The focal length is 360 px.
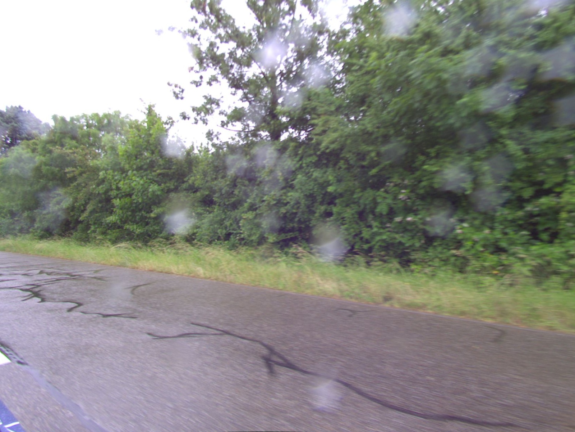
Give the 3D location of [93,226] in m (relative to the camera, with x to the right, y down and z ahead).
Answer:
(-9.34, 0.50, 16.74)

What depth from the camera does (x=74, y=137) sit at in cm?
1891

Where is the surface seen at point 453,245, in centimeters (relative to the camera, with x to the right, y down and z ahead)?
(370, 64, 824)

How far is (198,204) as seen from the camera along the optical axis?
14063mm

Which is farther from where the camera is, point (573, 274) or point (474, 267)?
point (474, 267)

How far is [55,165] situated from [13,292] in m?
13.2

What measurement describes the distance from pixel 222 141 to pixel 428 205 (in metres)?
8.15

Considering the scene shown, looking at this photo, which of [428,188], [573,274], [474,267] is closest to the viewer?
[573,274]

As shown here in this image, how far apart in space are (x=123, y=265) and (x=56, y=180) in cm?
1269

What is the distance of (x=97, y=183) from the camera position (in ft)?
54.7

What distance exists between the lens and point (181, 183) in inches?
599

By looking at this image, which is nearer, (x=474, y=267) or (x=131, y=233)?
(x=474, y=267)

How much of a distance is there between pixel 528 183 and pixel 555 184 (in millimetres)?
834

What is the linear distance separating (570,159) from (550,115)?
140cm

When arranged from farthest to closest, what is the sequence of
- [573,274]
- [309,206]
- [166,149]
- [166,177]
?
[166,177] → [166,149] → [309,206] → [573,274]

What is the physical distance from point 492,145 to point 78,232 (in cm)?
1973

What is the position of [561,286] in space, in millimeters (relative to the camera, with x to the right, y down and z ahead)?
(4701, 1186, 6475)

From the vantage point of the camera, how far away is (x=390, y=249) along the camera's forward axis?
9.12m

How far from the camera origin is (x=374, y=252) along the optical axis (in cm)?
976

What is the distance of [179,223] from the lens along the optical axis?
14005 millimetres

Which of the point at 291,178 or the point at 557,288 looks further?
the point at 291,178

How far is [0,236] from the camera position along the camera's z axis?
2015 cm

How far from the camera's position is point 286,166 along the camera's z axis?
10.3 meters
